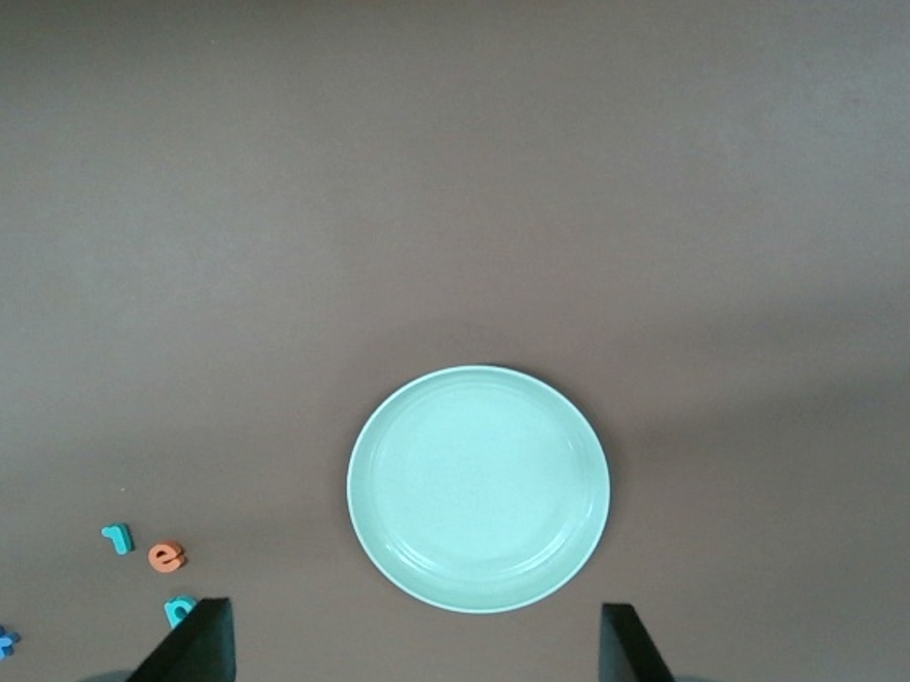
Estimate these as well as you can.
Does the width of the blue plate exceed 10 centimeters?
1: No
2: Yes
=> 2
How far off is the blue plate from whoever took this picture?
1: 14.2 centimeters
2: 49.0 centimeters
3: 26.4 centimeters
=> 2
